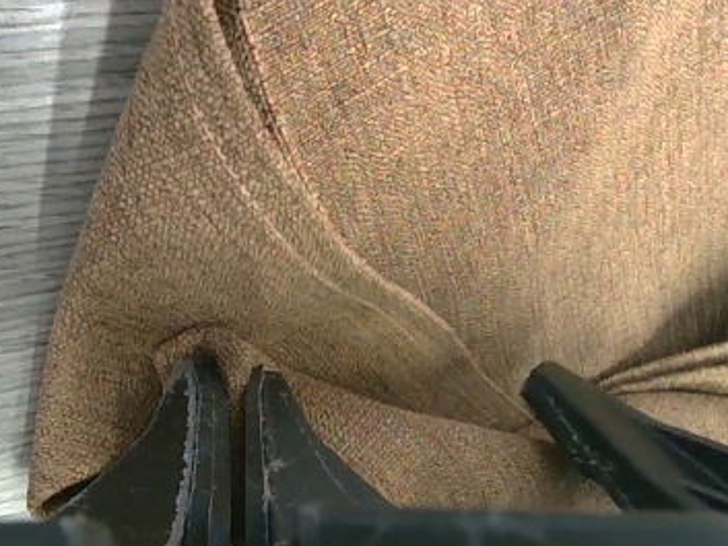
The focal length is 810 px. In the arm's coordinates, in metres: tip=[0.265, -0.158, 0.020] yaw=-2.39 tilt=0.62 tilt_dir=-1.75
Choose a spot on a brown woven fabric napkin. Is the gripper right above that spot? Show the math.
Brown woven fabric napkin: at (485, 108)
Going straight down, the gripper lands at: (213, 360)
Error right in the image ≈ 0.060 m
Error up in the image ≈ 0.041 m
Image right, in the arm's axes = (cos(yaw), sin(yaw)) = (cos(-2.39), sin(-2.39)) = (-0.731, -0.683)
Image up, in the arm's axes = (-sin(yaw), cos(yaw)) = (0.683, -0.731)
Move = error right × image right + error up × image up = 0.060 × (-0.731, -0.683) + 0.041 × (0.683, -0.731) = (-0.016, -0.071) m
Goal = tip + move = (0.265, -0.158) + (-0.016, -0.071) = (0.249, -0.229) m
Length of the move = √((-0.016)² + (-0.071)²) = 0.073 m
Lined up (within 0.02 m)? 0.073 ≥ 0.02, so no
